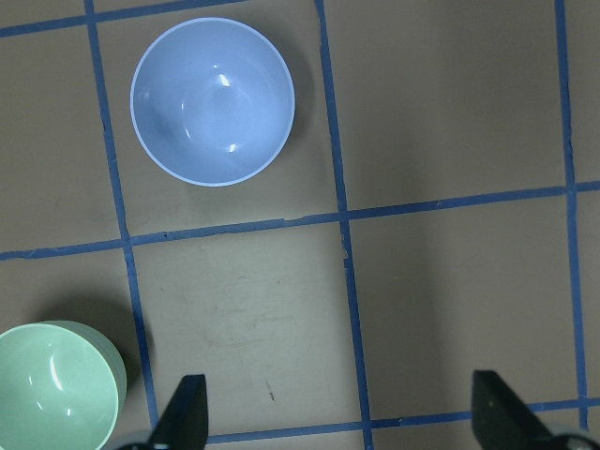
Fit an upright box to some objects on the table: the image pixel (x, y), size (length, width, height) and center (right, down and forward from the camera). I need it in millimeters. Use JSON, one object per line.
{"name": "light blue bowl", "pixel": [212, 99], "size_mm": [137, 135, 31], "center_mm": [-74, -105, 389]}

